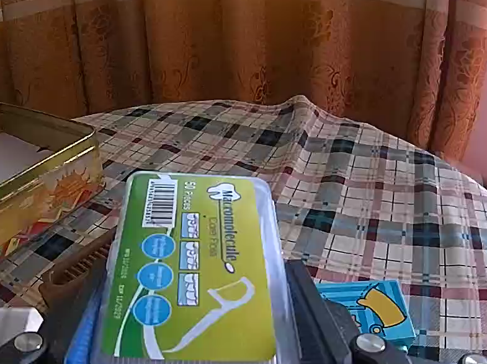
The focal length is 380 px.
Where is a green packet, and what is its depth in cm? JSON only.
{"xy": [196, 323], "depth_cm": 8.9}
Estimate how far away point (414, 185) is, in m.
0.280
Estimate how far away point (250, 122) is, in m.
0.405
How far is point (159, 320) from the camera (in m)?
0.090
